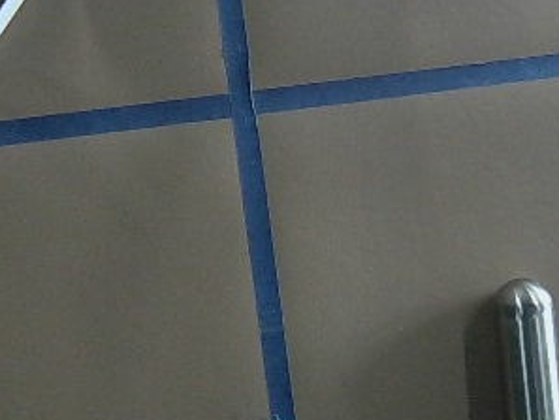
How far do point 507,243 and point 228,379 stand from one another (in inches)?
4.97

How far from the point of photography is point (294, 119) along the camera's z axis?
0.35 metres

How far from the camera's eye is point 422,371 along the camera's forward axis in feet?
1.19

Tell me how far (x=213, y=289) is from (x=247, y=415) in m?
0.05

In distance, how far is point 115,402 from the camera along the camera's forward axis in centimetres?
36.2

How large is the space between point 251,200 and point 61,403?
0.11 m

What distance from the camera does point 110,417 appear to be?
14.28 inches

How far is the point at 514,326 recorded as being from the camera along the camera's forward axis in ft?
1.14

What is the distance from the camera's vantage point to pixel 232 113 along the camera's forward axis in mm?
352

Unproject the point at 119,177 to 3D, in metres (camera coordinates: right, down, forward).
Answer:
(-0.063, -0.013, 0.354)

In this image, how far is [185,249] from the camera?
35.7 cm

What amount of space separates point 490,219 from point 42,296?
0.18 m

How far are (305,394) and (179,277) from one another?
0.07m

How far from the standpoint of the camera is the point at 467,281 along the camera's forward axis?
0.36 m

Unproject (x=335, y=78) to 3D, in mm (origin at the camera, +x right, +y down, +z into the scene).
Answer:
(23, -53, 352)

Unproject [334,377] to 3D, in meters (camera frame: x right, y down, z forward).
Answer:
(0.023, 0.068, 0.363)

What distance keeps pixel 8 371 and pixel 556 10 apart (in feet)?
0.86

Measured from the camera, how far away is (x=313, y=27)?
0.35 meters
